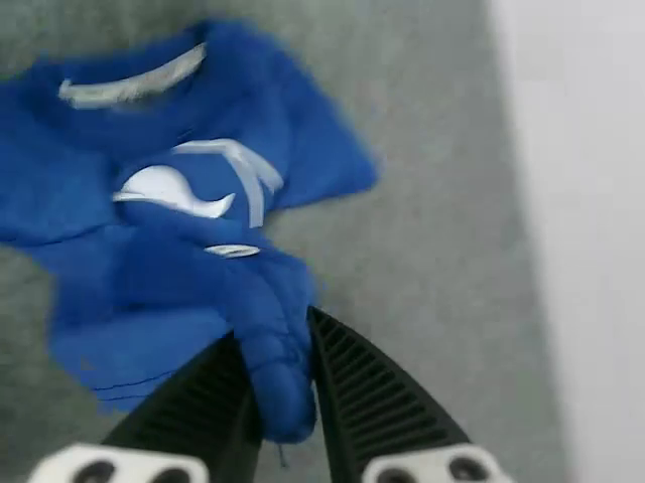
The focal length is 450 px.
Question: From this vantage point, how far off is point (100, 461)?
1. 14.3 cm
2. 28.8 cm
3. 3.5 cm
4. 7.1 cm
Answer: 4.

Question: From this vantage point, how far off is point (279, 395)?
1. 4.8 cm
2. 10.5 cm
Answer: 2.

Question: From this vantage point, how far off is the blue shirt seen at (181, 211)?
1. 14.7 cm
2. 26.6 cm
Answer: 2.

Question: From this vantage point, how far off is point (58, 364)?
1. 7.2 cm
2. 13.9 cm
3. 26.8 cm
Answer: 3.

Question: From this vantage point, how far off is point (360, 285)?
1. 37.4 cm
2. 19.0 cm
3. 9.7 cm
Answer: 1.

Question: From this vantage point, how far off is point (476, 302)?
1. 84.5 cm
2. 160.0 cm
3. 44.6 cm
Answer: 3.

